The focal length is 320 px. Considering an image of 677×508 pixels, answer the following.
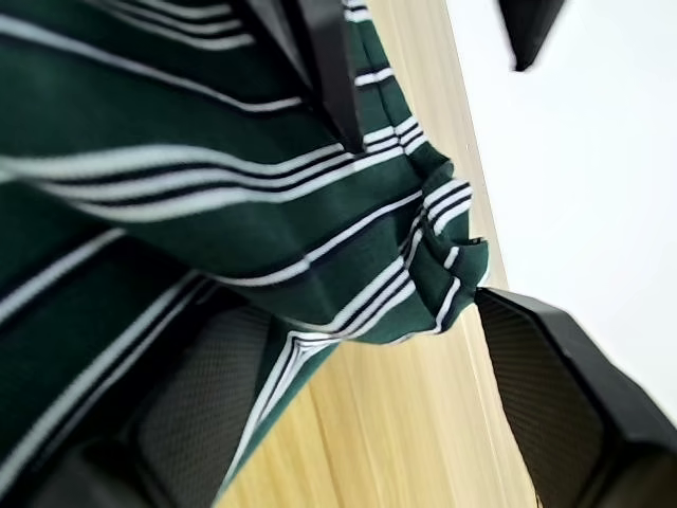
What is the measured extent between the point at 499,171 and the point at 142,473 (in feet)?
2.020

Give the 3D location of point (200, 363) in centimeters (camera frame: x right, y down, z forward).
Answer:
(-3.1, 2.0, 6.8)

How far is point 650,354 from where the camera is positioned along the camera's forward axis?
0.515 m

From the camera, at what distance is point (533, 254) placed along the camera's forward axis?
573mm

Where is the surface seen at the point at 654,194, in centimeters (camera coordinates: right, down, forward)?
(47.2, -11.7, 48.3)

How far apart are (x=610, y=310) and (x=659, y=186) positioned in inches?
8.00

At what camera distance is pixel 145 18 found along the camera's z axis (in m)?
0.069

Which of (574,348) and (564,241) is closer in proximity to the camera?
(574,348)

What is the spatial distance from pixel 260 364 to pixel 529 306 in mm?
69

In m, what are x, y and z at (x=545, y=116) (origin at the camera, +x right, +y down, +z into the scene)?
(0.323, -0.248, 0.517)

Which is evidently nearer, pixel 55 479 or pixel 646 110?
pixel 55 479

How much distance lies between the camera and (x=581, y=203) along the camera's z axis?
0.532 m

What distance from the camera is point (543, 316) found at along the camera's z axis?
67mm

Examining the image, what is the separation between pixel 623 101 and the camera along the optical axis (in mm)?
483

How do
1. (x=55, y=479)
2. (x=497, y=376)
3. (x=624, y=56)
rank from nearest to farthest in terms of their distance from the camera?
1. (x=55, y=479)
2. (x=497, y=376)
3. (x=624, y=56)

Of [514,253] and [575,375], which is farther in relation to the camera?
[514,253]

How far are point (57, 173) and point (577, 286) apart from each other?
669 mm

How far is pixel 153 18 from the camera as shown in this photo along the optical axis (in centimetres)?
7.0

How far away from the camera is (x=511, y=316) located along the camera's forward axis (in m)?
0.076

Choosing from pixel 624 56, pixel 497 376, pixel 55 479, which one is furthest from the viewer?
pixel 624 56

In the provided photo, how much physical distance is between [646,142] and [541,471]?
2.080 feet

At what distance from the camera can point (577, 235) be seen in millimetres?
542

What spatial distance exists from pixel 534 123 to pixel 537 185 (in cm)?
10.0
